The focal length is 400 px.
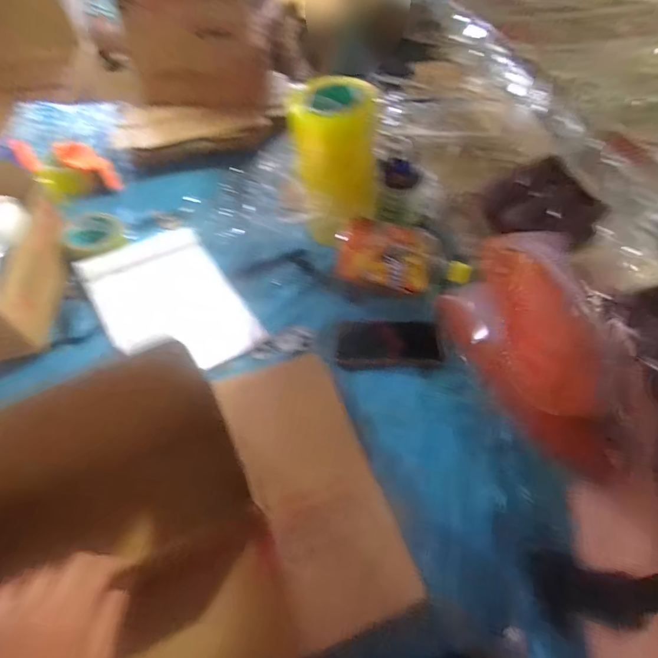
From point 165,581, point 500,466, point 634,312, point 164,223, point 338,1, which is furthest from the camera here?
point 338,1

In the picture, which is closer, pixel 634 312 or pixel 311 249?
pixel 634 312

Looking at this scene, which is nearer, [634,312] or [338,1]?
[634,312]

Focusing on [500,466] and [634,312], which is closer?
[500,466]

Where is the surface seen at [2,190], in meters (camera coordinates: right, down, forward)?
(-0.550, -0.233, 0.668)

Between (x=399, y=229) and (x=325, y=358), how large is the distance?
220mm

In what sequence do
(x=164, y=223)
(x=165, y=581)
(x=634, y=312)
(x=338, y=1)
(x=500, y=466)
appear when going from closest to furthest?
(x=165, y=581)
(x=500, y=466)
(x=634, y=312)
(x=164, y=223)
(x=338, y=1)

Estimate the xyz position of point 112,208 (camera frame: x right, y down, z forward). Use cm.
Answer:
(-41.7, -23.2, 76.5)

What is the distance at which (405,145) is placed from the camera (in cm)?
67.3

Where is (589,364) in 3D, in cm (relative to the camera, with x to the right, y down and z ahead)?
(15.8, 2.2, 24.0)

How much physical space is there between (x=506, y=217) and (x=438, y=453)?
0.446 meters

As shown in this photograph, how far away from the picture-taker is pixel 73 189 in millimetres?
757

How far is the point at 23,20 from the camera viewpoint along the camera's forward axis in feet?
4.489

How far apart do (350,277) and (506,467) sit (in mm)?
334

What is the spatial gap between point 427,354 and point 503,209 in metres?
0.338

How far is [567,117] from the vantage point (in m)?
0.428

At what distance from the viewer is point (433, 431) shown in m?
0.521

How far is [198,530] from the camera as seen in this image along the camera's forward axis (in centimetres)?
44.0

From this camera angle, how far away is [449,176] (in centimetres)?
79.4

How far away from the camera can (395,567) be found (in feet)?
1.389

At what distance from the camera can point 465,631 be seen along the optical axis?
1.367ft

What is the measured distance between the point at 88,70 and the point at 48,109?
554 millimetres

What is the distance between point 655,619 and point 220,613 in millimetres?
385
